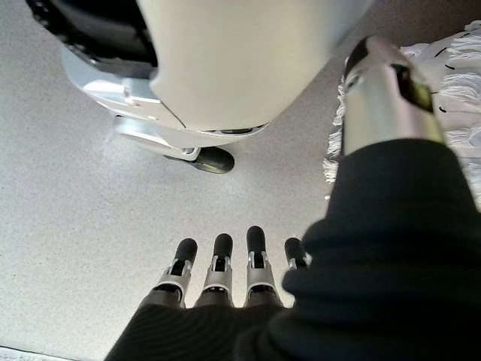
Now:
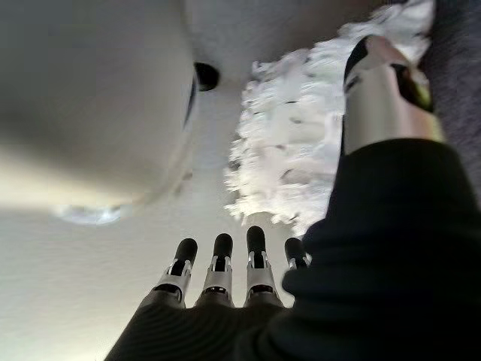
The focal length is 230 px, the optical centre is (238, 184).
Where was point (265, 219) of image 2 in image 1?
hidden
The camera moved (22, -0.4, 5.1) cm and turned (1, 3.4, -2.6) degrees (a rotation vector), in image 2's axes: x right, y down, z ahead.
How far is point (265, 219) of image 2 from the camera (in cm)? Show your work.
Same point in image 1: hidden, so can't triangulate
Depth ≈ 56.4 cm
